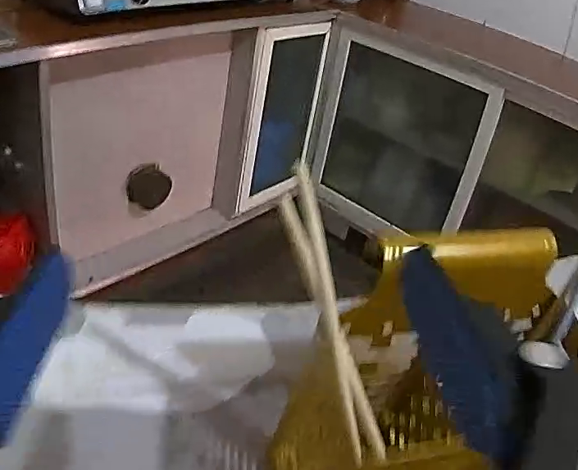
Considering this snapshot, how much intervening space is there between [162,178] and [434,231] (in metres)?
0.807

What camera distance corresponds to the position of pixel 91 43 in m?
0.839

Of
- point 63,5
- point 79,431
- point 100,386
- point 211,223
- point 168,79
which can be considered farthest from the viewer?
point 211,223

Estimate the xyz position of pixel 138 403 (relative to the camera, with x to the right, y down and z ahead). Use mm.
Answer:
(-91, 111, 302)

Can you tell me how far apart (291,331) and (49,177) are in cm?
78.5

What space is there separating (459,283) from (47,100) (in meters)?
0.867

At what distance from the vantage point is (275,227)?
1699 mm

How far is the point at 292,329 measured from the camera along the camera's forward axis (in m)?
0.378

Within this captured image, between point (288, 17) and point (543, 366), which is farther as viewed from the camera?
point (288, 17)

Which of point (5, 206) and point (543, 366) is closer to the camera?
point (543, 366)

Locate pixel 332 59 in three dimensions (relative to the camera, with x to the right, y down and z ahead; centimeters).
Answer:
(13.7, -52.3, 146.2)

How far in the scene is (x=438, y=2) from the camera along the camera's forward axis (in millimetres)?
1726

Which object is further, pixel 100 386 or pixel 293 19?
pixel 293 19

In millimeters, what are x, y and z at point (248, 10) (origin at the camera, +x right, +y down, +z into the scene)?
(-98, -562, 1185)

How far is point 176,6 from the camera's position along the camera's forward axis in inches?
40.84

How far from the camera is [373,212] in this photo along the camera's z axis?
1646 millimetres

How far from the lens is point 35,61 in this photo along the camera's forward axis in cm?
80.3

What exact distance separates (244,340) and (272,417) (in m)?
0.064

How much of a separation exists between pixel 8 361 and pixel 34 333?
0.039 ft

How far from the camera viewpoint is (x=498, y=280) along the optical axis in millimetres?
241

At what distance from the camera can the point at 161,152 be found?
1.243 m

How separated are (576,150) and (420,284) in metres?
1.273

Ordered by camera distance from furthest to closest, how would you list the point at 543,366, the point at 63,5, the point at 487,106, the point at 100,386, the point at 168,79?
the point at 487,106, the point at 168,79, the point at 63,5, the point at 100,386, the point at 543,366
